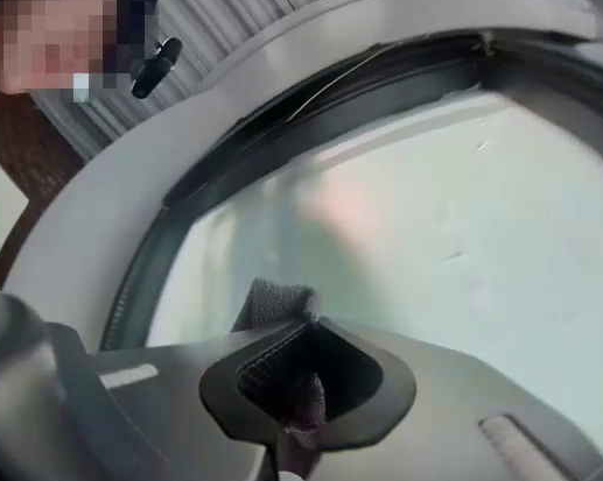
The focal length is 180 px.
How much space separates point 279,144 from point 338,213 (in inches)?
8.37

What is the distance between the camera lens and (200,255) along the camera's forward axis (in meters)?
0.347

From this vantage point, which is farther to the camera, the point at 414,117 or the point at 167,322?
the point at 167,322

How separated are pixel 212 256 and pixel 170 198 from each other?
27.7cm

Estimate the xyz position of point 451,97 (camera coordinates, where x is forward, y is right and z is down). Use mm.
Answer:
(188, 262, -255)

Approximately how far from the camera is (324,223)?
0.195 metres

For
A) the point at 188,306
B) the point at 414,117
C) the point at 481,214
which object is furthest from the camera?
the point at 188,306

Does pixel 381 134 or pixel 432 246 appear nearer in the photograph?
pixel 432 246

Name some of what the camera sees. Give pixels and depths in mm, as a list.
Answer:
- fabric [277, 305]: 112 mm

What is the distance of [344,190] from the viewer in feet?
0.677

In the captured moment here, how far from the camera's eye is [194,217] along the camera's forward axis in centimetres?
48.1

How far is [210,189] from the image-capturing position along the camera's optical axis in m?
0.398

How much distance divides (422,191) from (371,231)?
0.066 metres

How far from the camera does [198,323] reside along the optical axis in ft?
0.754

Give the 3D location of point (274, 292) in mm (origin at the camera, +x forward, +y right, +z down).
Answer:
(116, -18, 35)

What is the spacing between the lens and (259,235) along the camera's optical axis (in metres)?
0.255

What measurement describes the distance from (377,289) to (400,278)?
0.064 ft

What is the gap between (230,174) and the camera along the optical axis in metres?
0.364
